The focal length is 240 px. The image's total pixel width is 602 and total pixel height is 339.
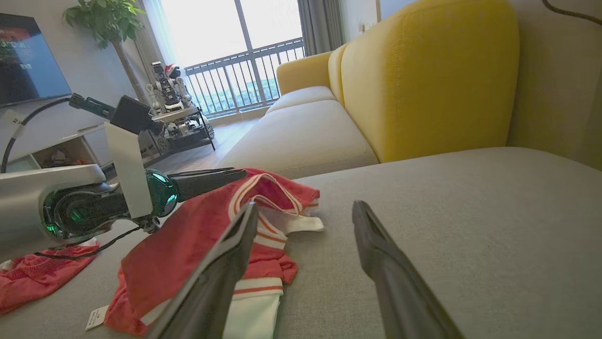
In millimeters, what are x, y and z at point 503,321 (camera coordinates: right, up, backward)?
(165, -123, -175)

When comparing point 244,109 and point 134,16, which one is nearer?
point 134,16

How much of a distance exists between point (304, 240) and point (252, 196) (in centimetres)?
8.9

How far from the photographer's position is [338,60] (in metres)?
1.662

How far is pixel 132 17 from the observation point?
2.900m

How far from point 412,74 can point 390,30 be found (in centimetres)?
11.5

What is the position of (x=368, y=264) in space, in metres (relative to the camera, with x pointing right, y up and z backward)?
(0.023, -0.033, -0.079)

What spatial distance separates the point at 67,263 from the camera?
0.358 meters

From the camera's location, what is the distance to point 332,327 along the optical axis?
19.9cm

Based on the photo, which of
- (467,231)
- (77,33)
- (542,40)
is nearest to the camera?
(467,231)

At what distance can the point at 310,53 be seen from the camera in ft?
11.296

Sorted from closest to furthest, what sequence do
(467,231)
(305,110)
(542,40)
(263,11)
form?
(467,231) → (542,40) → (305,110) → (263,11)

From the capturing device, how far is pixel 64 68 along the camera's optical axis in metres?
2.410

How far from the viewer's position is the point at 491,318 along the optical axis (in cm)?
17.8

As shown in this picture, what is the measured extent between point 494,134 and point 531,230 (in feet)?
1.384

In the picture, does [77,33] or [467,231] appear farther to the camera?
[77,33]

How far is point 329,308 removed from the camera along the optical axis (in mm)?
214

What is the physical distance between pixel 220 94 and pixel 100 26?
1646 mm

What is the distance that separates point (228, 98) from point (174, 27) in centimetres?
126.1

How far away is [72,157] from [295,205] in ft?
9.586

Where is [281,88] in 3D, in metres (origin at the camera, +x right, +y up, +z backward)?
(-0.235, 0.951, -2.872)

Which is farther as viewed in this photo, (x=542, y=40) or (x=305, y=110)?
(x=305, y=110)

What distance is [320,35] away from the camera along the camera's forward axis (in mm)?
3338
